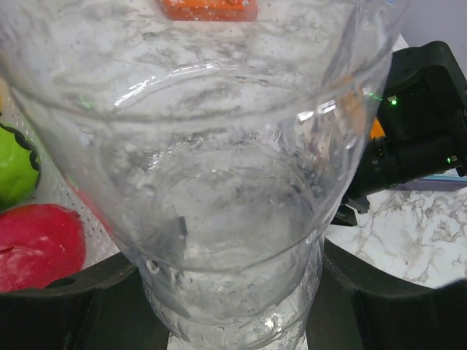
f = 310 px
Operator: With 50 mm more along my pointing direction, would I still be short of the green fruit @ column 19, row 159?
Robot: yep
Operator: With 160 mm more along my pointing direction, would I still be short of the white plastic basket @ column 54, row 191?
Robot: nope
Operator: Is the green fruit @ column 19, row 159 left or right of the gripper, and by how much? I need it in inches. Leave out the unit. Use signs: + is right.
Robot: -7.4
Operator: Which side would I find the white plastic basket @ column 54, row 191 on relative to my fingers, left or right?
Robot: left
